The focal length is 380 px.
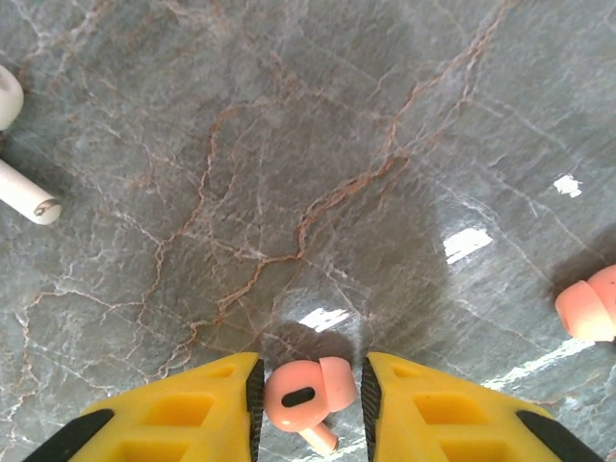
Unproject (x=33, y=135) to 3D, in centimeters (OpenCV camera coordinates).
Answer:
(-5.7, -1.9, 7.6)

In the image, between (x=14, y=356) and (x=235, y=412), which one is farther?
(x=14, y=356)

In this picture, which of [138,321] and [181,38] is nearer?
[181,38]

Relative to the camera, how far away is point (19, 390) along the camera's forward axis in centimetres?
10.3

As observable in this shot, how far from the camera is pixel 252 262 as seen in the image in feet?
0.281

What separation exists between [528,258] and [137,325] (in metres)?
0.094

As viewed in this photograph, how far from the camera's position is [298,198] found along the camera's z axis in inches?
3.13

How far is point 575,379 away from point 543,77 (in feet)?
0.248

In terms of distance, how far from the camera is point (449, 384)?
7.2cm

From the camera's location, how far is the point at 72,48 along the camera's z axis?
0.229ft

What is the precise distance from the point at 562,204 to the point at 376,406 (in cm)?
5.7

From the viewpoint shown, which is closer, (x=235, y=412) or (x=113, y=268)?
(x=235, y=412)

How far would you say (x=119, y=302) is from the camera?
9.1 centimetres

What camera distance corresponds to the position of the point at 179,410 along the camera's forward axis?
71 millimetres

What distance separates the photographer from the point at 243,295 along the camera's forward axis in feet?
0.292

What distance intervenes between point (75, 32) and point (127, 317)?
63 millimetres

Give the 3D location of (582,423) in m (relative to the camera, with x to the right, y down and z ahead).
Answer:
(0.073, 0.053, 0.101)
